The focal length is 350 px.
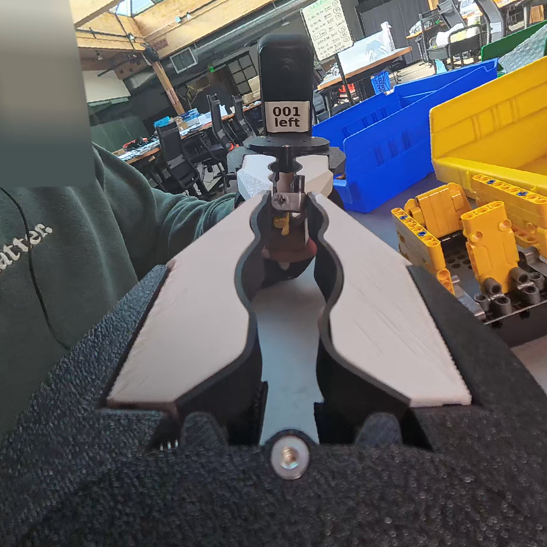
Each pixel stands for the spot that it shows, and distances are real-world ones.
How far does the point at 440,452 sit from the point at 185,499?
3.8 cm

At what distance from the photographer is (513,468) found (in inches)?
2.21

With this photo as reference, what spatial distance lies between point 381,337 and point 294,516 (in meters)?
0.037

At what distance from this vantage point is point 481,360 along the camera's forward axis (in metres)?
0.071

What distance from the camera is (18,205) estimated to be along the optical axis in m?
0.287

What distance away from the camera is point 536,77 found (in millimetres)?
336

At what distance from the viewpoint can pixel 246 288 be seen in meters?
0.097

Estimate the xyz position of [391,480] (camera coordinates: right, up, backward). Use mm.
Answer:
(17, -28, -52)

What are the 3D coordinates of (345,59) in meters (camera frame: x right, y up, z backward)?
(0.581, 1.703, -2.560)

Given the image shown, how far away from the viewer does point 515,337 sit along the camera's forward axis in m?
0.201

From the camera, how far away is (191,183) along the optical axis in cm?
371.9

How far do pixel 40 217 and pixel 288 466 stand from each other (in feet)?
1.052

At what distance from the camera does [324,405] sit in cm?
22.5

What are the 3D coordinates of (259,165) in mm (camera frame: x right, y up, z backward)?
(-9, 77, -238)

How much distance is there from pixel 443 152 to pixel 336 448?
383 mm

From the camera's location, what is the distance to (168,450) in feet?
0.188
